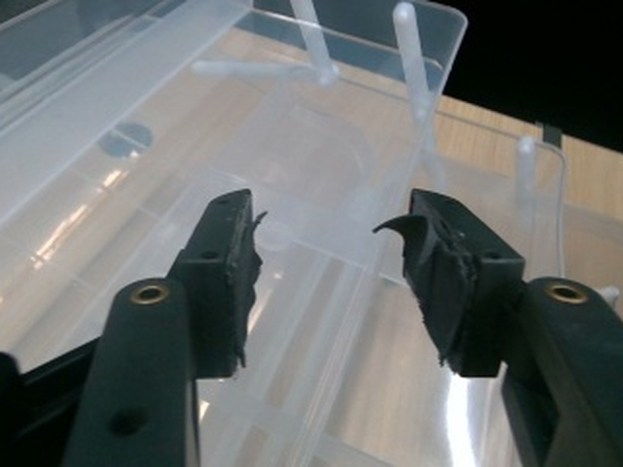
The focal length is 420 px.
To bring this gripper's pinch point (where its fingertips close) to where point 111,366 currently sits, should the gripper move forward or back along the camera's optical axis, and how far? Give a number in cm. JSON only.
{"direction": "back", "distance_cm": 5.5}

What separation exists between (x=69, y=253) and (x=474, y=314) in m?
0.32

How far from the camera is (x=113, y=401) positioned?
0.05m

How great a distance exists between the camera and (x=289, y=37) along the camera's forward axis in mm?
222

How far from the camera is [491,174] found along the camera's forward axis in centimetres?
43.1

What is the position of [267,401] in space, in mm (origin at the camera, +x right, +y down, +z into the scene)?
(-28, 109, 271)

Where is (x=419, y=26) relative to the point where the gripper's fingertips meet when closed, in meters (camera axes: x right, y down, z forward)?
(0.045, -0.101, 0.091)

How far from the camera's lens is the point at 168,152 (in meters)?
0.40

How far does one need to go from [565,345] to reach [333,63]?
0.19 m

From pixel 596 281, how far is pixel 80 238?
43.2cm

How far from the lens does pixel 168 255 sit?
0.33 meters

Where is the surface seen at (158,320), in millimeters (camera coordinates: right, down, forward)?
(-24, 14, 66)

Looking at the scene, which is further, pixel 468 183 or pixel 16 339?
pixel 468 183

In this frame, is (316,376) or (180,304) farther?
(316,376)

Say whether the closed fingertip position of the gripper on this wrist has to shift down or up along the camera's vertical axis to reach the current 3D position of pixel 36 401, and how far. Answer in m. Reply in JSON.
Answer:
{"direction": "down", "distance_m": 0.024}

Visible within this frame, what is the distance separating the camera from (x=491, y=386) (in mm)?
297

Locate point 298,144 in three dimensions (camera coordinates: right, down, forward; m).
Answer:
(-0.013, -0.089, 0.428)

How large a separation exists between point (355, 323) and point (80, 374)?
0.853 feet

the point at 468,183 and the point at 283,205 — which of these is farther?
the point at 468,183

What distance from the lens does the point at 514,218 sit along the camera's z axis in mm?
399

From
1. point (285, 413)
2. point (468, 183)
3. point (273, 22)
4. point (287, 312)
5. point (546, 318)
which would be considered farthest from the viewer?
point (468, 183)

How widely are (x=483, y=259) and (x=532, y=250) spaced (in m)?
0.34

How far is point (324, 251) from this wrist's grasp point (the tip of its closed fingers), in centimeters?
23.9

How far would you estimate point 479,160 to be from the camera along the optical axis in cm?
44.7

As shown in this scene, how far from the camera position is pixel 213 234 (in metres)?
0.09

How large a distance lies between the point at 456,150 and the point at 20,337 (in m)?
0.42

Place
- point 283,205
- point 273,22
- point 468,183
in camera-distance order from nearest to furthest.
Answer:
point 273,22, point 283,205, point 468,183
